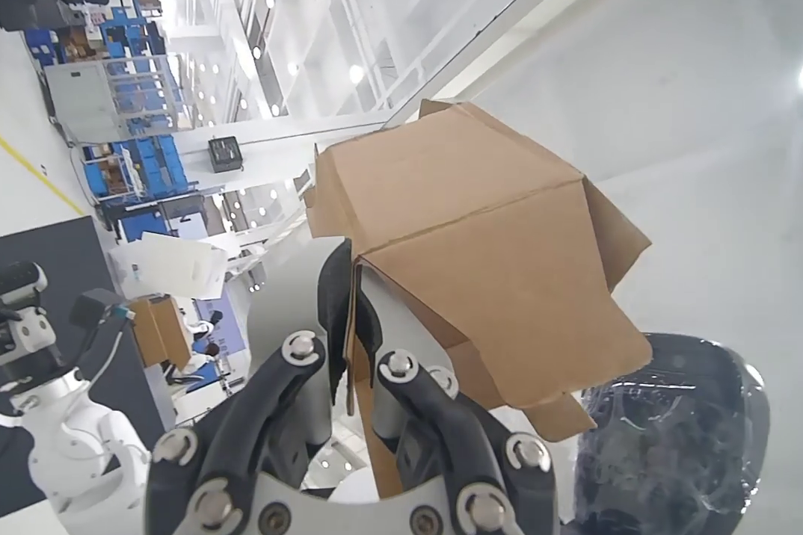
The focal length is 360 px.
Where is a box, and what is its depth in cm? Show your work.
Pixel: (163, 337)
Edge pixels: (150, 298), (172, 363)
Size in pixels = √((172 - 150)² + (363 - 298)²) = 69 px
True size ≈ 22.3 cm
Distance from the camera = focal length × true size / size in pixels = 360 × 22.3 / 69 = 116.3 cm
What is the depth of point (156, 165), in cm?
675.5
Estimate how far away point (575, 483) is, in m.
0.336
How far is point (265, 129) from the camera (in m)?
7.446
